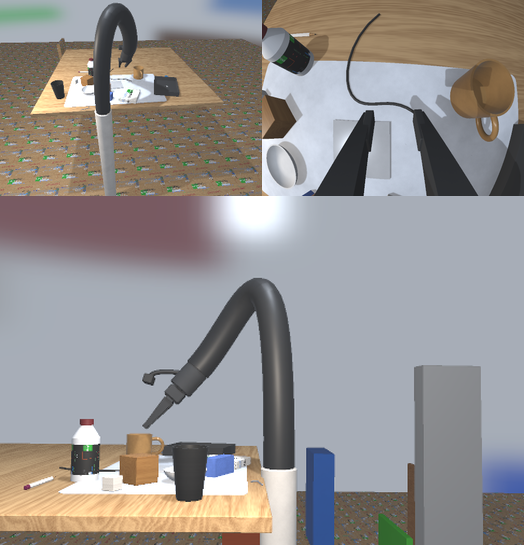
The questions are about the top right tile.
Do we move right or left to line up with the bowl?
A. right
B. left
B
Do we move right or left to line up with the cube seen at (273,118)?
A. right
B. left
B
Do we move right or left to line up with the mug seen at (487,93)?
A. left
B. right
B
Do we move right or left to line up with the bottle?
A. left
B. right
A
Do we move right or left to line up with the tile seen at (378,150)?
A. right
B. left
B
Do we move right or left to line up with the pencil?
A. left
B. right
A
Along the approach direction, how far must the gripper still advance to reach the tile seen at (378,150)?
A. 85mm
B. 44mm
B
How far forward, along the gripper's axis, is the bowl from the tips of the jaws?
10mm
